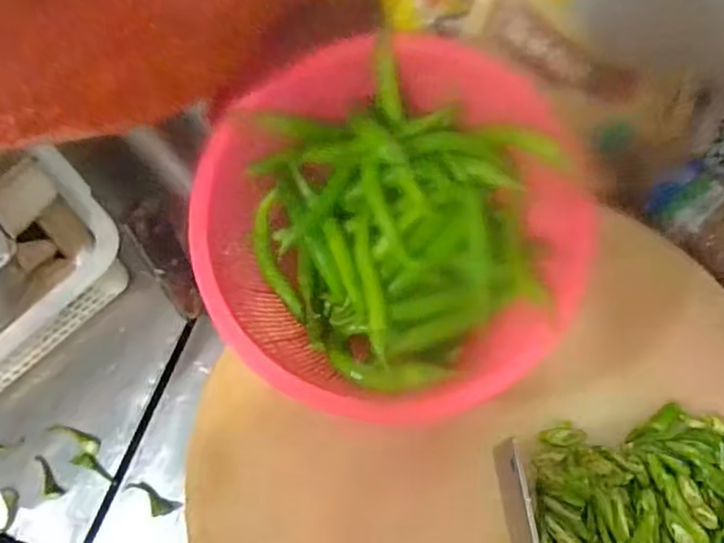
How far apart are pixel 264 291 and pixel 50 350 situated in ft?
0.74

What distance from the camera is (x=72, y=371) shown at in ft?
1.96

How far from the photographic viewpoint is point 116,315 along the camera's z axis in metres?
0.61

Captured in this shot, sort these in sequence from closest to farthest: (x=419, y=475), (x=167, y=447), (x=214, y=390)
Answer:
(x=419, y=475) < (x=214, y=390) < (x=167, y=447)

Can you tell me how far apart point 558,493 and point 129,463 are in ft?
1.19

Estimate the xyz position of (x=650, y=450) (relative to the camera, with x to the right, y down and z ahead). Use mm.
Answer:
(220, 136, 453)

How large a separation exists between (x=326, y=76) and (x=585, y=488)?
1.205ft

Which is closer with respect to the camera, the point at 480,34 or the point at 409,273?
the point at 409,273

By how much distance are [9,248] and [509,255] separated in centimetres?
34.3

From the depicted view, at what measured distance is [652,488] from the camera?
43.7 centimetres

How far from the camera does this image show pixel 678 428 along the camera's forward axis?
1.516 ft

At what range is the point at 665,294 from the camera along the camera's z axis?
1.561ft

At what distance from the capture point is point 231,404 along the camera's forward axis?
0.51 meters

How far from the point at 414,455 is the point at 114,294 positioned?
31.1cm

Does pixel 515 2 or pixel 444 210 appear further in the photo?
pixel 515 2

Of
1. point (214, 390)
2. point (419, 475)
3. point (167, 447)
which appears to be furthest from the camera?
point (167, 447)

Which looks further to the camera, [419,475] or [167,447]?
[167,447]

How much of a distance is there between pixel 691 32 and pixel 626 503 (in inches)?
15.91

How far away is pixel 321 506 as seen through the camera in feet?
1.57

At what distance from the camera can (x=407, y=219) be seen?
1.544 ft

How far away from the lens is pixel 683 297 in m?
0.47

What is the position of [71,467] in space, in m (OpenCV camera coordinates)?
(-0.247, 0.170, 0.574)

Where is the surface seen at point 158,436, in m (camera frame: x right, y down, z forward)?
(-0.174, 0.144, 0.569)
